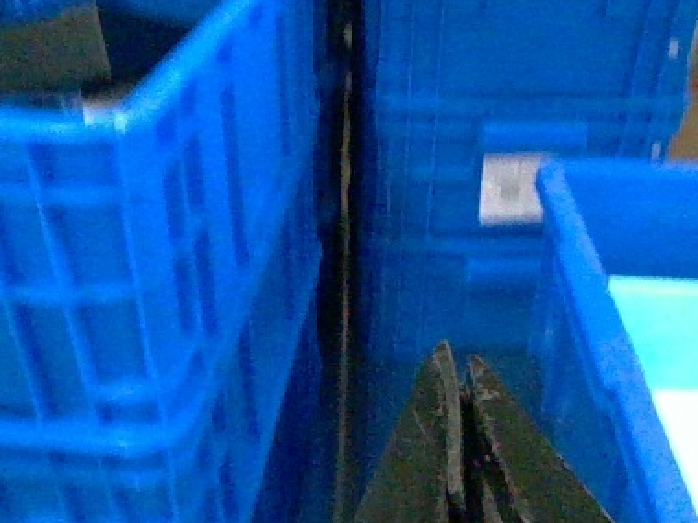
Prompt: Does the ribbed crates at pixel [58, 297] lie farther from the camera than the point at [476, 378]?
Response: yep

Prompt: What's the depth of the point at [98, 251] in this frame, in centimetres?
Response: about 28.8 cm

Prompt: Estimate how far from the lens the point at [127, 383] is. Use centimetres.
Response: about 33.1 cm

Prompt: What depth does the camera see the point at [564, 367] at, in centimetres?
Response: about 45.5 cm

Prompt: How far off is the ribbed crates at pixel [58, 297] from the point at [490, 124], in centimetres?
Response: about 47.2 cm

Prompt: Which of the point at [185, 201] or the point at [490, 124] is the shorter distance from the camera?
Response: the point at [185, 201]

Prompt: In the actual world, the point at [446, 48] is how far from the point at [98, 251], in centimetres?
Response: about 43.6 cm

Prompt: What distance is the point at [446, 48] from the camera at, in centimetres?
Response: about 64.1 cm

